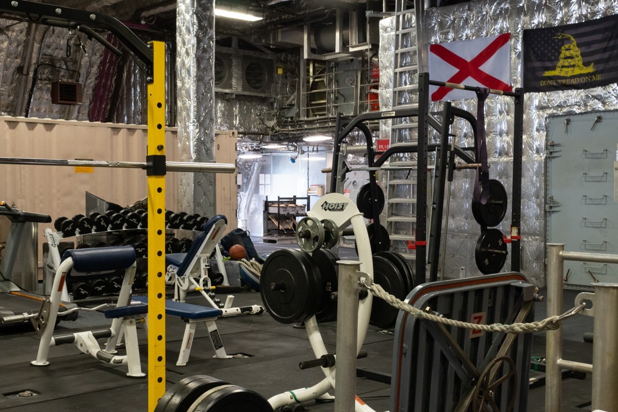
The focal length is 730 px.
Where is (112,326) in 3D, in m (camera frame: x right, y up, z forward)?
(-1.45, -0.89, 5.41)

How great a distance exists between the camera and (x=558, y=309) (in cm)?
305

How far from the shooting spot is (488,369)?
2.57m

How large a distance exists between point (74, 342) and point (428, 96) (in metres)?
3.14

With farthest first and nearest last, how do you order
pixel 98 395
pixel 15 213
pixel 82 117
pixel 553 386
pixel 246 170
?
pixel 246 170
pixel 82 117
pixel 15 213
pixel 98 395
pixel 553 386

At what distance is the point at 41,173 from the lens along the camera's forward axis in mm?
9454

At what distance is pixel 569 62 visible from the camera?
852 cm

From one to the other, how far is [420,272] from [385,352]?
0.88 meters

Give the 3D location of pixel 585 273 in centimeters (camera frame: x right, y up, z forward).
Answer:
(325, -80, 864)

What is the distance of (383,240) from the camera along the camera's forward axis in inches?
236

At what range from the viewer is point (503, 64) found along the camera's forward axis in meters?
9.13

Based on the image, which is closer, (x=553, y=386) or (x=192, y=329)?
(x=553, y=386)

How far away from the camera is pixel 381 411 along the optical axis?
411 centimetres

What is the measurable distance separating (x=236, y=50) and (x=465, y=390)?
13.0m

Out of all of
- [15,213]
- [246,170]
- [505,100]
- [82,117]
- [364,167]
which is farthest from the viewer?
[246,170]

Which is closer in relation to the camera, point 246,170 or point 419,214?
point 419,214

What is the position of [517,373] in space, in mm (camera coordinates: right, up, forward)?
(774, -622, 2725)

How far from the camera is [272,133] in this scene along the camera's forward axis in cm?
1552

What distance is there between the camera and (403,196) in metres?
9.94

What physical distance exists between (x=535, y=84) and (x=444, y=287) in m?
7.04

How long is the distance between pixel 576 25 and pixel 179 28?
4.68m

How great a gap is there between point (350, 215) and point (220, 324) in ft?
12.2

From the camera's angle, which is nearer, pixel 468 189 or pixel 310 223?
pixel 310 223
